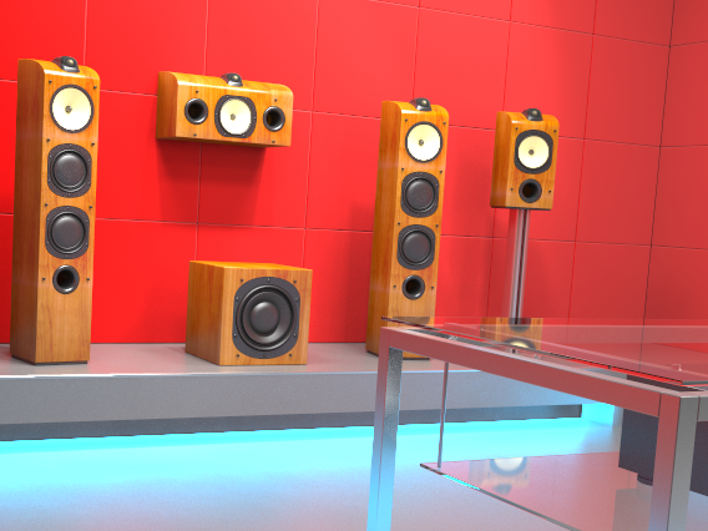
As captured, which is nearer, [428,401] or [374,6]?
[428,401]

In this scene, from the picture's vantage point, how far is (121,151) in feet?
14.3

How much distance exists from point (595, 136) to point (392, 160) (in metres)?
1.50

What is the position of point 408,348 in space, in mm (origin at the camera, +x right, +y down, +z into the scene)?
(72, 111, 1475)

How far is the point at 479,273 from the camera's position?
208 inches

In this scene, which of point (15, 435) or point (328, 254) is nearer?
point (15, 435)

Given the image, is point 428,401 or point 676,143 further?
point 676,143

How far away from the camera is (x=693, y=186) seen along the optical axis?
5.57 metres

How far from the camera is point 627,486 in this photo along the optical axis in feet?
5.00

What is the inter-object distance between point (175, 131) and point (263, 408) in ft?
3.74

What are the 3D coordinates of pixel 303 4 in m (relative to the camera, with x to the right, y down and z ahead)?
(-0.22, -1.09, 4.73)

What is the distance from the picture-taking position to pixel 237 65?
181 inches

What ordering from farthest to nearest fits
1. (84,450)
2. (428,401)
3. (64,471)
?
(428,401), (84,450), (64,471)

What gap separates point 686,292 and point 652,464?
13.9ft

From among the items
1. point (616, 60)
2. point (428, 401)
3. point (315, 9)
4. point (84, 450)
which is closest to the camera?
point (84, 450)

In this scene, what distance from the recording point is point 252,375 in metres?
3.85

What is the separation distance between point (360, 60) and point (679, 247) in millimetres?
1932

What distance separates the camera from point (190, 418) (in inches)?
156

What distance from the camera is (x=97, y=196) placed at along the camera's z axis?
4.34 metres

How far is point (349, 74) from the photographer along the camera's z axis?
4856 millimetres

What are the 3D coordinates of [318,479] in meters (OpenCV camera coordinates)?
(-0.11, 0.67, 3.41)

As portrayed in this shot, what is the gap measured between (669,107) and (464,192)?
50.5 inches

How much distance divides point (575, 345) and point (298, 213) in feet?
11.5
